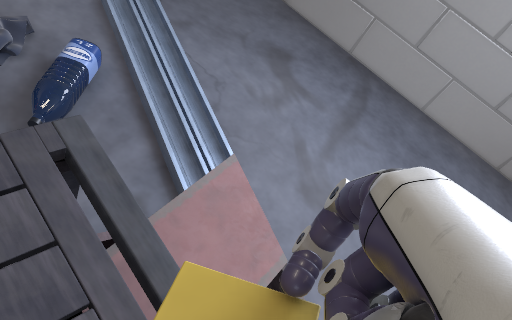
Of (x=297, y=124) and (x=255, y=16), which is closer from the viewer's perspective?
(x=297, y=124)

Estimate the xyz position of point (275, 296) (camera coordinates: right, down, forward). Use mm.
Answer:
(8, 57, 188)

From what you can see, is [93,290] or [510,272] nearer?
[510,272]

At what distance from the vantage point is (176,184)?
1.33 meters

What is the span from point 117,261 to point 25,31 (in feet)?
3.20

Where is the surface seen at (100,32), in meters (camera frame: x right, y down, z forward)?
(-0.554, -0.454, 1.600)

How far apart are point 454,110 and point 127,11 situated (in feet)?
4.97

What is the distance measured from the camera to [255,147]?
157.9 cm

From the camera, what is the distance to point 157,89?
154.8 centimetres

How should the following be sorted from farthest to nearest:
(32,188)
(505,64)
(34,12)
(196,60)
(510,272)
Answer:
1. (505,64)
2. (196,60)
3. (34,12)
4. (32,188)
5. (510,272)

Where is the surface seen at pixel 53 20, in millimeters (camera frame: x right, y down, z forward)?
(-695, -478, 1540)

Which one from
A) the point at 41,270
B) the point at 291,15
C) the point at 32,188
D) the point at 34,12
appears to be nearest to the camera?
the point at 41,270

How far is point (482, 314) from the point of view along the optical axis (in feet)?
0.25

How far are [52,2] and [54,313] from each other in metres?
1.33

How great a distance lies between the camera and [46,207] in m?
0.68

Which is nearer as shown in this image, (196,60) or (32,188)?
(32,188)

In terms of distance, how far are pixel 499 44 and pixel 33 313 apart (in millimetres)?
1950

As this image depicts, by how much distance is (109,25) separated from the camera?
1.64 meters

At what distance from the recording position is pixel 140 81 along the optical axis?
1476mm

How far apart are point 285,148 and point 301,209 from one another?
0.26 meters

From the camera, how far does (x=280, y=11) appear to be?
86.56 inches

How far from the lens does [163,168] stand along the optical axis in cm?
136.6

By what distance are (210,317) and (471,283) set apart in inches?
4.68
